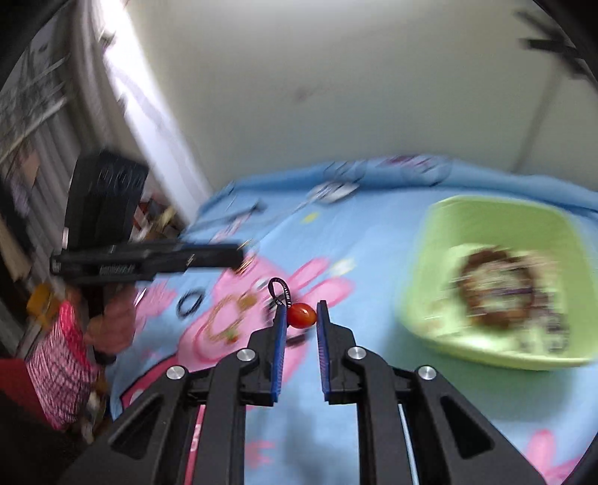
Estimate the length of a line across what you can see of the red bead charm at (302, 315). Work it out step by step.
Real span ≈ 1.8 cm
Opposite edges: (302, 302), (302, 329)
Span in pixels = 329 − 302 = 27 px
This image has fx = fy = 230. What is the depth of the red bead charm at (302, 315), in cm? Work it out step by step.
Depth = focal length × real span ÷ span in pixels = 230 × 1.8 ÷ 27 = 15.3 cm
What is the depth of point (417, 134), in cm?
30.2
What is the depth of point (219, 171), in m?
0.710
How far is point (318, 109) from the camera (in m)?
0.375
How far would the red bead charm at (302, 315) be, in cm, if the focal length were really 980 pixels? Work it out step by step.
Depth = focal length × real span ÷ span in pixels = 980 × 1.8 ÷ 27 = 65.3 cm
